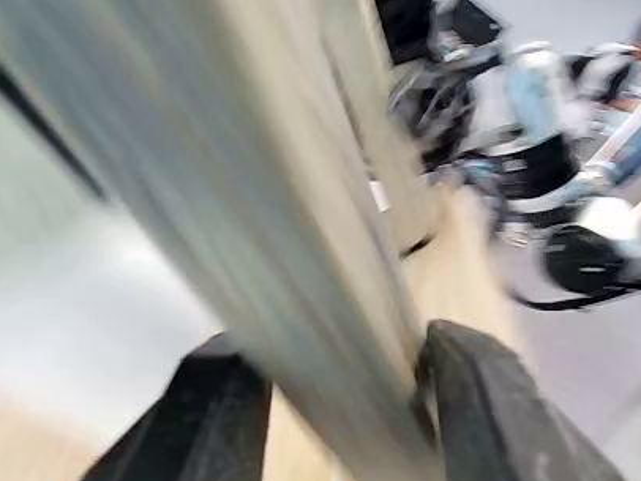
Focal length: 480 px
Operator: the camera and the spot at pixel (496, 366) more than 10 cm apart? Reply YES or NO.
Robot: NO
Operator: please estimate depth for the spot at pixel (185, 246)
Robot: 6.3 cm
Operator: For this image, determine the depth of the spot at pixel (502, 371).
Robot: 6.8 cm
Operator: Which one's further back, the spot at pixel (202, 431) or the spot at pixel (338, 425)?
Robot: the spot at pixel (338, 425)
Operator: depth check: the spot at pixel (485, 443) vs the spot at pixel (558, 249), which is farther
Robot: the spot at pixel (558, 249)
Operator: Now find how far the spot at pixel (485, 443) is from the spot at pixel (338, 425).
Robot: 2.9 cm
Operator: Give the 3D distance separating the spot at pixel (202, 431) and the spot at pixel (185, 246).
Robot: 2.4 cm
